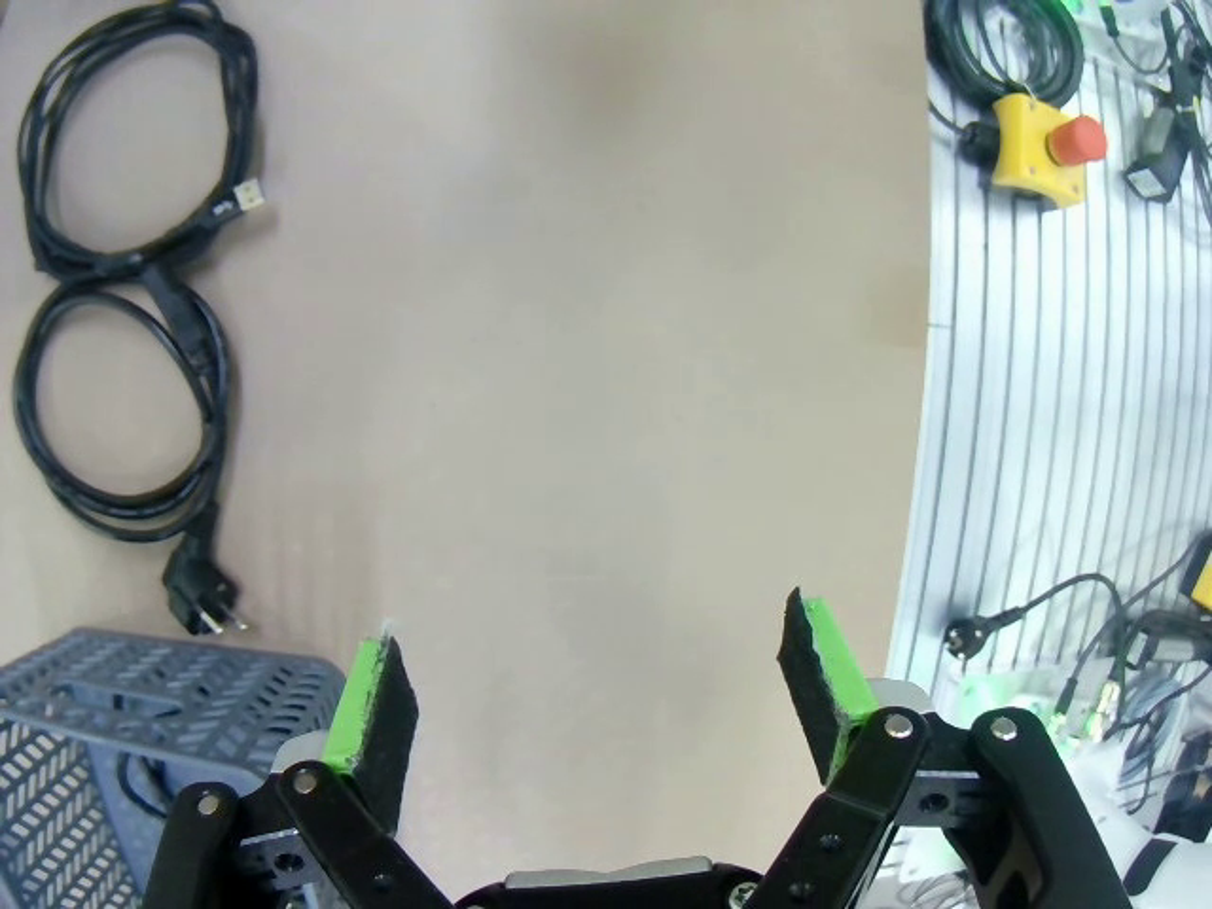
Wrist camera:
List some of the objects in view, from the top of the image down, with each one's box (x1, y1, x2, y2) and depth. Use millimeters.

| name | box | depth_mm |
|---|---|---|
| coiled black power cable | [13, 0, 263, 633] | 266 |
| coiled black power cable | [924, 0, 1085, 108] | 427 |
| black power plug | [163, 502, 248, 634] | 301 |
| black power plug | [945, 608, 1026, 661] | 491 |
| gray plastic basket | [0, 629, 343, 909] | 292 |

